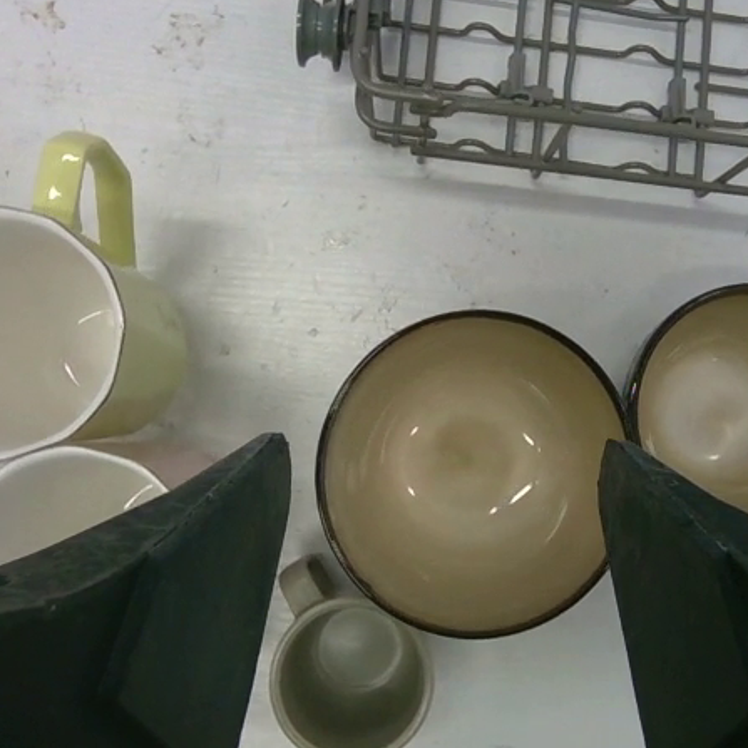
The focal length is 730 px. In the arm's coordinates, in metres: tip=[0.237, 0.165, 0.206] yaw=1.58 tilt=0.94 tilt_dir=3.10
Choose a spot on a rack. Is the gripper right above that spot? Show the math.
Rack: pixel (543, 66)
Going straight down, the gripper lands at: (417, 423)
Offset right in the image ≈ 0.062 m
Offset up in the image ≈ 0.178 m
Image right, in the arm's axes = (cos(yaw), sin(yaw)) = (cos(1.58), sin(1.58)) = (-0.009, 1.000)
Image up, in the arm's axes = (-sin(yaw), cos(yaw)) = (-1.000, -0.009)
Move = offset right × image right + offset up × image up = 0.062 × (-0.009, 1.000) + 0.178 × (-1.000, -0.009) = (-0.179, 0.060) m
Target = tip + move = (0.237, 0.165) + (-0.179, 0.060) = (0.058, 0.225) m
Distance to move = √((-0.179)² + 0.060²) = 0.189 m
Lined up (within 0.02 m)? 0.189 ≥ 0.02, so no
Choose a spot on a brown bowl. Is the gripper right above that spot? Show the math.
Brown bowl: pixel (474, 419)
Going straight down, the gripper lands at: (417, 423)
Offset right in the image ≈ 0.027 m
Offset up in the image ≈ 0.002 m
Image right, in the arm's axes = (cos(yaw), sin(yaw)) = (cos(1.58), sin(1.58)) = (-0.009, 1.000)
Image up, in the arm's axes = (-sin(yaw), cos(yaw)) = (-1.000, -0.009)
Move = offset right × image right + offset up × image up = 0.027 × (-0.009, 1.000) + 0.002 × (-1.000, -0.009) = (-0.002, 0.027) m
Target = tip + move = (0.237, 0.165) + (-0.002, 0.027) = (0.235, 0.192) m
Distance to move = √((-0.002)² + 0.027²) = 0.027 m
Lined up (within 0.02 m)? 0.027 ≥ 0.02, so no
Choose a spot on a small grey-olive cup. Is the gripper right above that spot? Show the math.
Small grey-olive cup: pixel (350, 670)
Going straight down, the gripper lands at: (417, 423)
Offset right in the image ≈ -0.031 m
Offset up in the image ≈ -0.117 m
Image right, in the arm's axes = (cos(yaw), sin(yaw)) = (cos(1.58), sin(1.58)) = (-0.009, 1.000)
Image up, in the arm's axes = (-sin(yaw), cos(yaw)) = (-1.000, -0.009)
Move = offset right × image right + offset up × image up = -0.031 × (-0.009, 1.000) + (-0.117) × (-1.000, -0.009) = (0.117, -0.030) m
Target = tip + move = (0.237, 0.165) + (0.117, -0.030) = (0.354, 0.135) m
Distance to move = √(0.117² + (-0.030)²) = 0.121 m
Lined up (within 0.02 m)? 0.121 ≥ 0.02, so no
